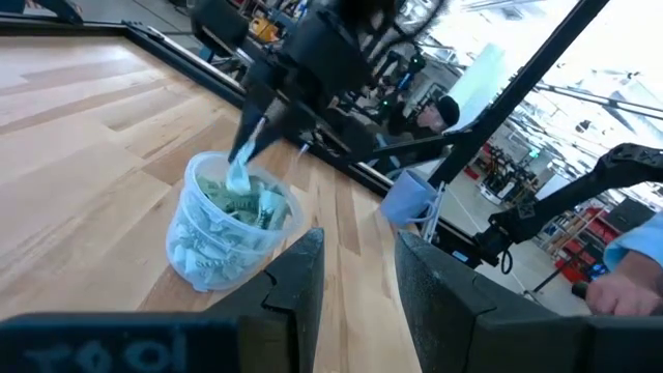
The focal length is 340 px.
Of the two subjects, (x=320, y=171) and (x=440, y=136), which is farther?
(x=440, y=136)

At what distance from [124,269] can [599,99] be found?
5.15 m

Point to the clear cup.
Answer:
[224,233]

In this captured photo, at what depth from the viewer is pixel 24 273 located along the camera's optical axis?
0.712ft

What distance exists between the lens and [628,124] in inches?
155.33

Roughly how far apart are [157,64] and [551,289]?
395.6 cm

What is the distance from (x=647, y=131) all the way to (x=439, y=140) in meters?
4.63

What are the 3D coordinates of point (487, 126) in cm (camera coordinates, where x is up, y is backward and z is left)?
(13.9, -73.6, -33.9)

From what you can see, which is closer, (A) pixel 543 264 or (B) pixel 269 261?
(B) pixel 269 261

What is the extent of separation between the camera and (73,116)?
37.0cm

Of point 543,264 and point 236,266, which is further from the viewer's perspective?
point 543,264

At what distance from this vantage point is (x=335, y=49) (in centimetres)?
25.3

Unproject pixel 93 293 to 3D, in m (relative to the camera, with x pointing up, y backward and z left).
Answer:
(-0.072, -0.231, 0.167)

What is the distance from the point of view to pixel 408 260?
0.10 m

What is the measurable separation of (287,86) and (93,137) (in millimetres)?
240

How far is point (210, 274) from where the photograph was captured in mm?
271

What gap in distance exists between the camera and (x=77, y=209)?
0.28m

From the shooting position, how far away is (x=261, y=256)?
28.1 centimetres
